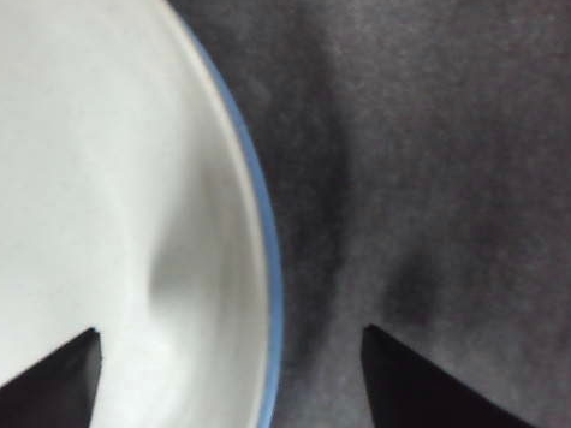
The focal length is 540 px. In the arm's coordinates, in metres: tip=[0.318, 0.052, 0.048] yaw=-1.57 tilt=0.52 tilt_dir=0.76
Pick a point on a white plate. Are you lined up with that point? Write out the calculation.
White plate: pixel (17, 168)
Going straight down, the gripper lands at: (244, 338)
Gap right in the picture ≈ -0.077 m
Gap up in the picture ≈ 0.042 m
Picture right, in the arm's axes = (cos(yaw), sin(yaw)) = (cos(-1.57), sin(-1.57)) = (0.001, -1.000)
Picture up, in the arm's axes = (-sin(yaw), cos(yaw)) = (1.000, 0.001)
Move = gap right * picture right + gap up * picture up = -0.077 * (0.001, -1.000) + 0.042 * (1.000, 0.001) = (0.042, 0.077) m
Target = tip + move = (0.318, 0.052) + (0.042, 0.077) = (0.360, 0.129) m
Length of the move = sqrt(0.042^2 + 0.077^2) = 0.088 m
Lined up (within 0.02 m)? 0.088 >= 0.02, so no
